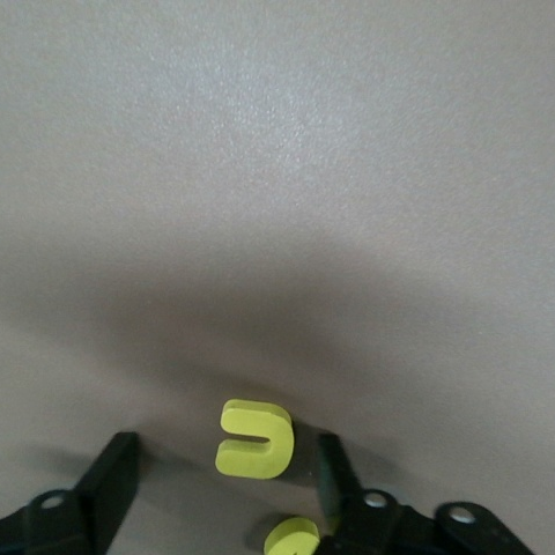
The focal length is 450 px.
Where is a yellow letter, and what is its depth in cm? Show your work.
Position in the image: (242, 457)
Edge pixels: (251, 477), (261, 402)
Apparent size = sqrt((261 - 251)^2 + (477 - 402)^2) = 76 px
Real size: about 2.5 cm
Distance from the camera = focal length * real size / apparent size = 450 * 2.5 / 76 = 14.8 cm
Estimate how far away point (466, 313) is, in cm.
14.1
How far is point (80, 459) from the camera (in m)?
0.150
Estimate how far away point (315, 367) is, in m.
0.145
